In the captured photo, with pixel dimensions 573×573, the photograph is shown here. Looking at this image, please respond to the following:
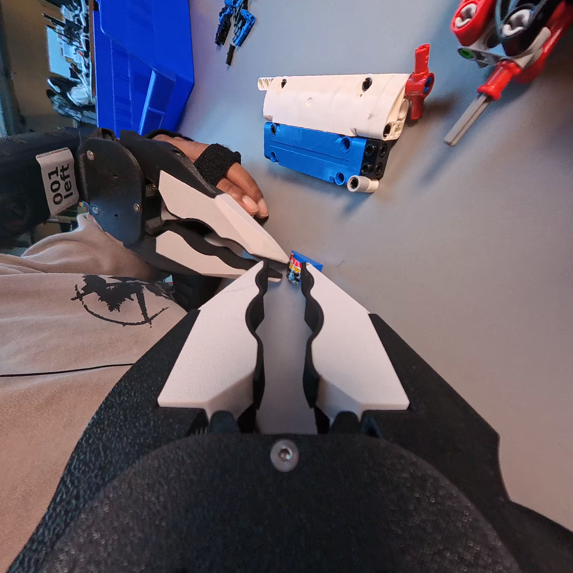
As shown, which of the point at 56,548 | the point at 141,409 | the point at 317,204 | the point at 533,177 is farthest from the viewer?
the point at 317,204

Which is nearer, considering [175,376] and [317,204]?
[175,376]

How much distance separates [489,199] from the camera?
0.091 m

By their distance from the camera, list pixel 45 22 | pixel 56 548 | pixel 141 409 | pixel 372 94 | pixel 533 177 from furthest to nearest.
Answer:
1. pixel 45 22
2. pixel 372 94
3. pixel 533 177
4. pixel 141 409
5. pixel 56 548

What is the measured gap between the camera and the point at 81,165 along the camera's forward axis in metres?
0.168

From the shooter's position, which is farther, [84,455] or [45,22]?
[45,22]

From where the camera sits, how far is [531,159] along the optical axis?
0.268 ft

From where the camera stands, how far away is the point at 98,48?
0.429 metres

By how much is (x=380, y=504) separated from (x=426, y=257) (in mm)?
96

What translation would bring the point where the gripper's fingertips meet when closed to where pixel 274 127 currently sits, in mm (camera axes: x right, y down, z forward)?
(-8, -94, 11)

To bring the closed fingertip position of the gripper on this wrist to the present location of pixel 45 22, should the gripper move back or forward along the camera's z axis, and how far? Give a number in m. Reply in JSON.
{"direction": "forward", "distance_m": 3.851}

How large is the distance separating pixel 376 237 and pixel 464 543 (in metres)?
0.113

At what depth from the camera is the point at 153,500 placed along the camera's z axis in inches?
1.71

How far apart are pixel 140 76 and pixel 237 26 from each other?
1.204ft

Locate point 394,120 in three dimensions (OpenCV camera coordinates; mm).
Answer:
(48, -74, 107)

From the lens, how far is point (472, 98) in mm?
94

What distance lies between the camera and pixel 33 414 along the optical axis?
18.2cm

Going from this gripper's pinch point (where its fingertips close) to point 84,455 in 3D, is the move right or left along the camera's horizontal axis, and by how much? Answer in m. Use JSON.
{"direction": "left", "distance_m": 0.044}

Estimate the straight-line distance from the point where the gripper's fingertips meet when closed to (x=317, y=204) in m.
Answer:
0.046

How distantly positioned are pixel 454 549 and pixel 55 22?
550.6 cm

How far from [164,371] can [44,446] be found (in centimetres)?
18.9

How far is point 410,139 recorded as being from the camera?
0.113 metres

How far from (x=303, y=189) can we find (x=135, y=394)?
15.3 cm

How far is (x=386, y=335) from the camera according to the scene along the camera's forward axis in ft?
0.276

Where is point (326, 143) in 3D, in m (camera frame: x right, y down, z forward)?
(0.022, -0.079, 0.132)

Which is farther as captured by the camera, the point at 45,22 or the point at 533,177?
the point at 45,22

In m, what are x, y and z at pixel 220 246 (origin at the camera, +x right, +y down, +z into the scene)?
(-0.053, -0.033, 0.195)
